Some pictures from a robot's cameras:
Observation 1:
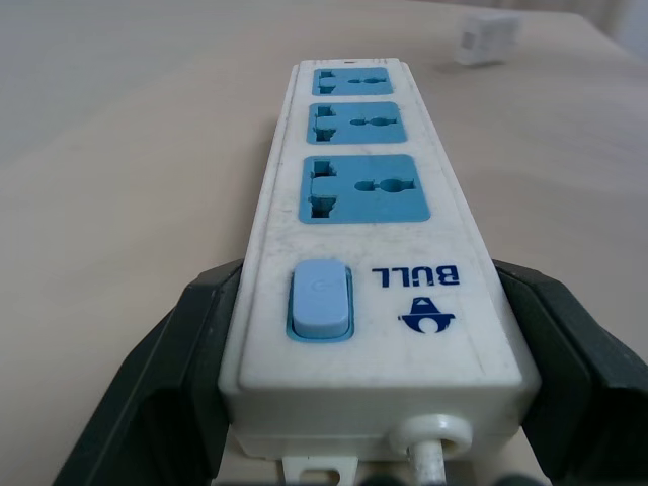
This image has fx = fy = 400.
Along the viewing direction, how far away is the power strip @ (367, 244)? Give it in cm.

9 cm.

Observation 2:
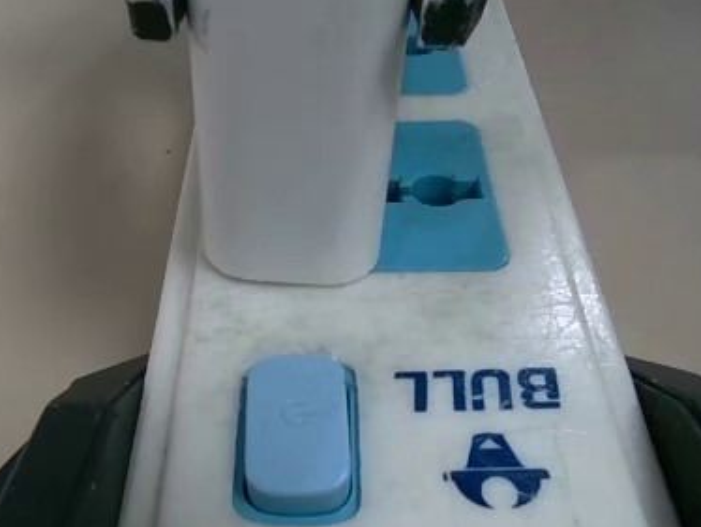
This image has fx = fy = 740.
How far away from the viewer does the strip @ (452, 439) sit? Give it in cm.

8 cm.

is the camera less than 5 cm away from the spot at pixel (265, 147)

No.

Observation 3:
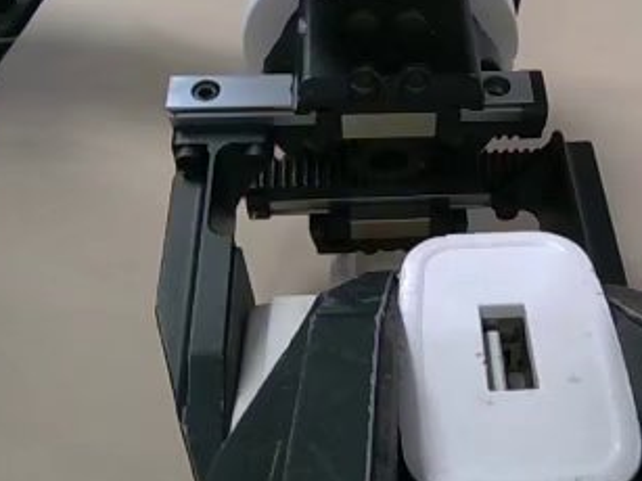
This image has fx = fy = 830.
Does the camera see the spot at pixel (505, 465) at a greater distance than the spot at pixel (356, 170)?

No.

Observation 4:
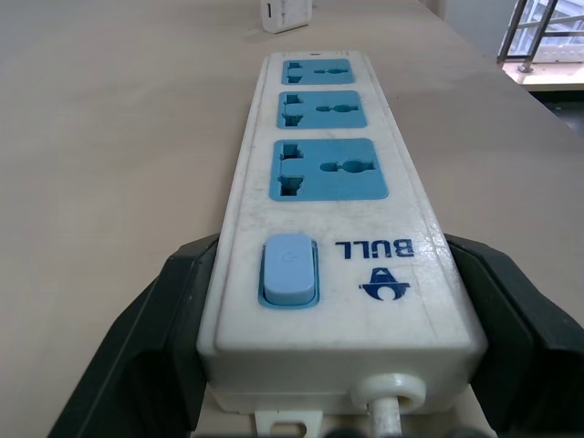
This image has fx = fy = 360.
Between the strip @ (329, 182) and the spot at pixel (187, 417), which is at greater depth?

The strip @ (329, 182).

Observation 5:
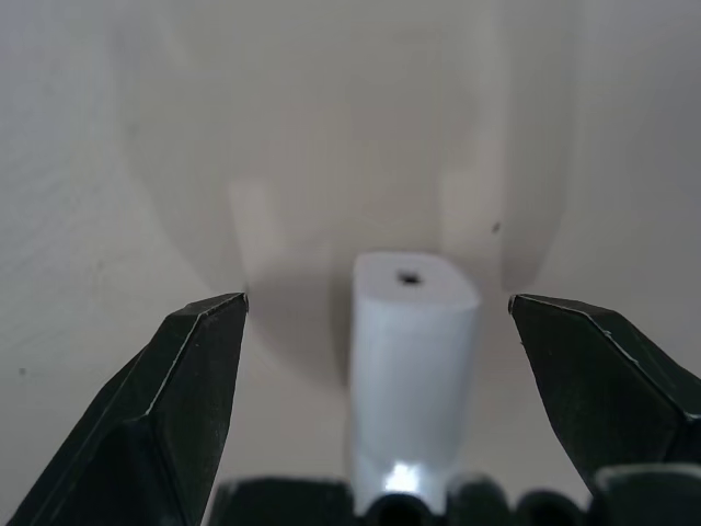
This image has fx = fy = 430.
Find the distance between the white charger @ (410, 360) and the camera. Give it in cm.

8 cm.

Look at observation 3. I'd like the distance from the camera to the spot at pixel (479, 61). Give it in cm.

17 cm.

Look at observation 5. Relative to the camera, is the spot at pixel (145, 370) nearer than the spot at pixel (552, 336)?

Yes.

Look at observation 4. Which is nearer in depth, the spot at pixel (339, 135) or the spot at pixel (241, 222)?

The spot at pixel (241, 222).

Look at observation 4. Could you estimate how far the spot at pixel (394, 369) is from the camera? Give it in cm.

7 cm.

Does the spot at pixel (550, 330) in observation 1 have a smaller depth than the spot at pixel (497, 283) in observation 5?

Yes.

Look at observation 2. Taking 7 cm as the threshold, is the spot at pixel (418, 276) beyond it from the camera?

Yes.

